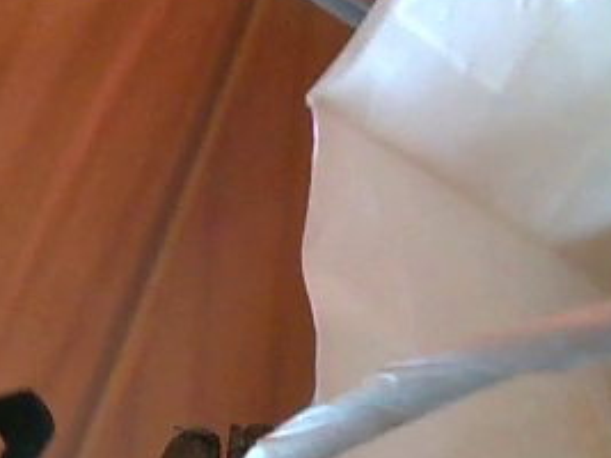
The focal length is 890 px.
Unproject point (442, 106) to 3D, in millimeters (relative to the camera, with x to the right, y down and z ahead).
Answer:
(33, -30, 222)

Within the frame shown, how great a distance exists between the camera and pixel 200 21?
1.980ft

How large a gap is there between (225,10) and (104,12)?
0.091 metres

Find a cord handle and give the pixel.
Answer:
[568,340]

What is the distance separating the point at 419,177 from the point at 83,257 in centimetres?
37.7

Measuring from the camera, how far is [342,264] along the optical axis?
0.197 metres

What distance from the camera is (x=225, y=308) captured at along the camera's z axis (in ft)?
2.050

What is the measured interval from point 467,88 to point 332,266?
2.43 inches

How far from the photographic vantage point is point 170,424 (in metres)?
0.606

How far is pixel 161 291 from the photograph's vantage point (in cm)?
59.6

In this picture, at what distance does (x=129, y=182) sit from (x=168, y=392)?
0.476 ft

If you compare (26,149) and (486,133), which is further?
(26,149)

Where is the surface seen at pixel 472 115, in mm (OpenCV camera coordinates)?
(41, -29, 229)

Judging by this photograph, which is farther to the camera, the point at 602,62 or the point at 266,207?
the point at 266,207

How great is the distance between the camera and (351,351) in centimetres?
19.0

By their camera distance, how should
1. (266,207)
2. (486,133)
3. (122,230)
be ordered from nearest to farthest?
(486,133)
(122,230)
(266,207)

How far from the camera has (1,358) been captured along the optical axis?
0.537 metres

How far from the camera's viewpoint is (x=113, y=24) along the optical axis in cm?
56.7
